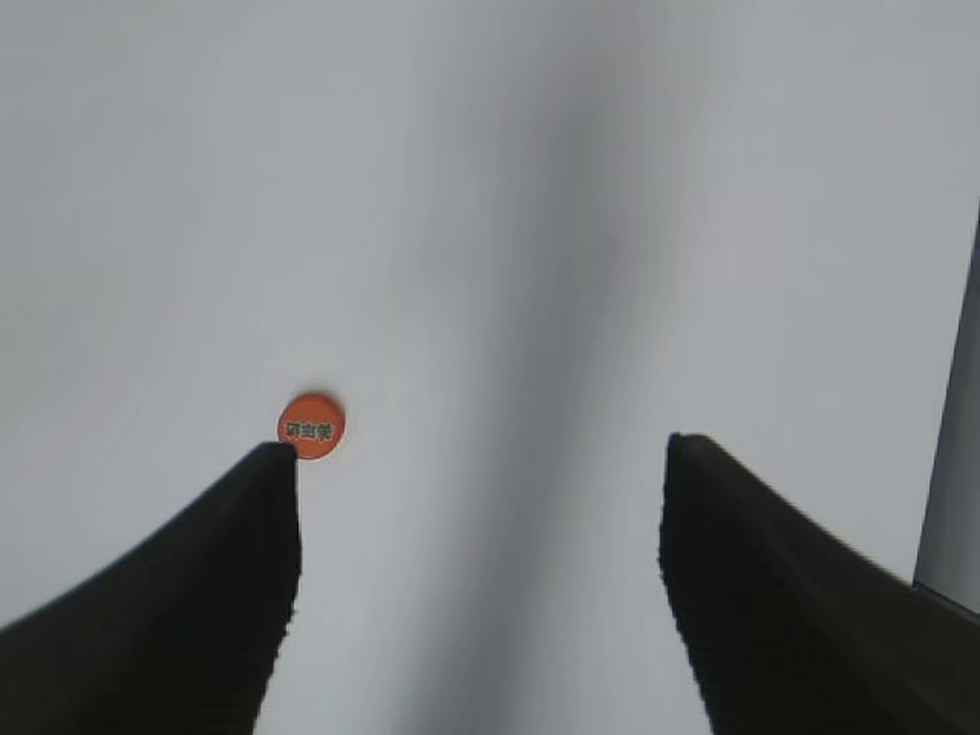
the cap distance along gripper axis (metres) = 0.210
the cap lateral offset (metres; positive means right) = -0.079
